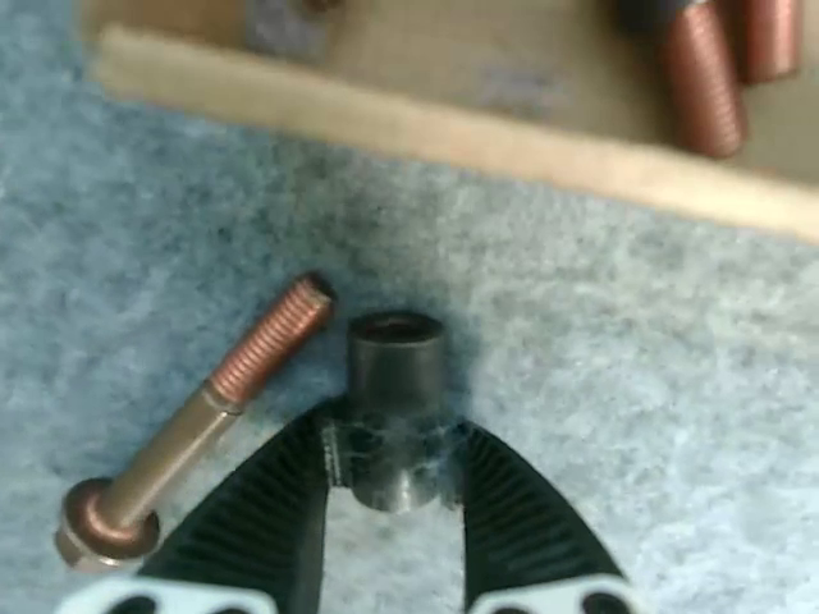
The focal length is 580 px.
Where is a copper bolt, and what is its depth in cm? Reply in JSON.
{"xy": [206, 415], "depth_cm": 10.8}
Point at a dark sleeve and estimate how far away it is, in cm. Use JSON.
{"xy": [394, 385], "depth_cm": 9.9}
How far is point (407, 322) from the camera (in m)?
0.107
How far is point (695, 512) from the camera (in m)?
0.120
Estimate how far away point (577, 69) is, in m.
0.097
